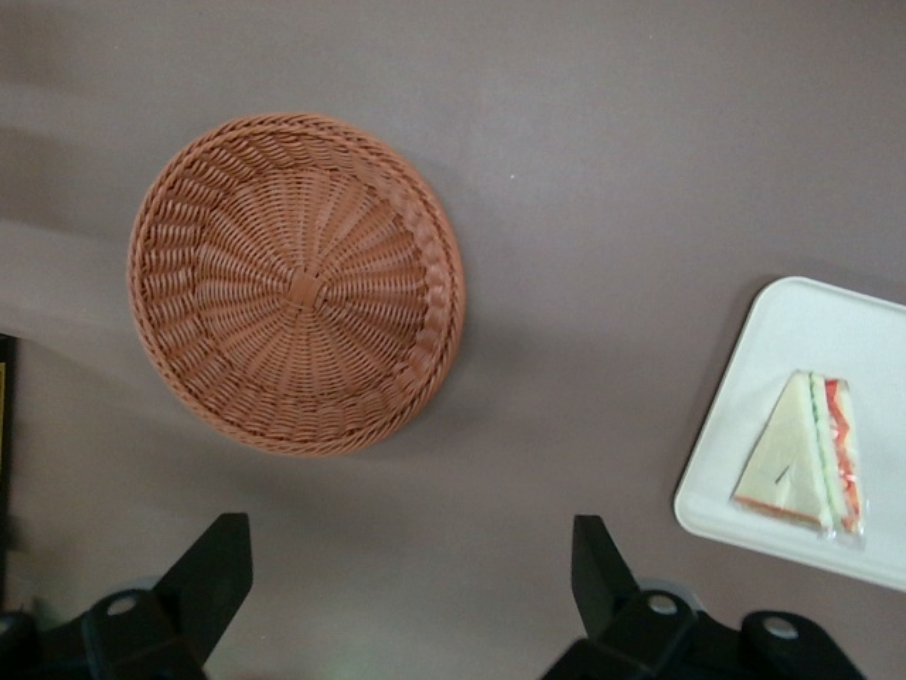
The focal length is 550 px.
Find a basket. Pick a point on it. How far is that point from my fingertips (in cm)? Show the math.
Where the fingertips would meet: pixel (416, 523), depth ≈ 16.3 cm
Basket: pixel (297, 289), depth ≈ 50.6 cm
Forward = object depth − fingertip depth = 50.6 − 16.3 = 34.3 cm
Right of the fingertips ≈ -13.4 cm
Down from the fingertips ≈ -10.6 cm
Total distance = √(forward² + right² + down²) = √(34.3² + (-13.4)² + (-10.6)²) = 38.3 cm
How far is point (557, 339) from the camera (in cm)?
52.0
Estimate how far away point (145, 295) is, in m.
0.477
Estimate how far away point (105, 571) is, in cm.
60.6
